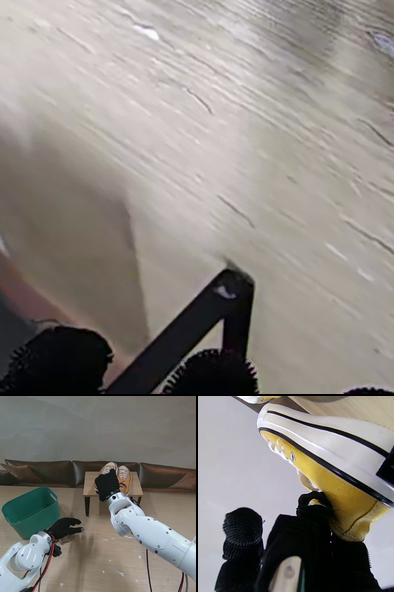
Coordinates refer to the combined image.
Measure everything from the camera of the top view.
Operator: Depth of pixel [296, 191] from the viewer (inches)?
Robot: It's about 9.5 inches away.
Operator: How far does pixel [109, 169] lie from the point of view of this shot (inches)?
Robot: 13.0 inches, roughly.
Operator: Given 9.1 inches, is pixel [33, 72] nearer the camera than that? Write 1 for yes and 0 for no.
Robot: 0
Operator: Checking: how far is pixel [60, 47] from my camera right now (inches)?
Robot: 11.1 inches, roughly.
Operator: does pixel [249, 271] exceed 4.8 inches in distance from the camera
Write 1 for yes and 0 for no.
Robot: 1
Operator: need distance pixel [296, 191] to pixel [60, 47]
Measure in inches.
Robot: I'd say 4.5 inches.
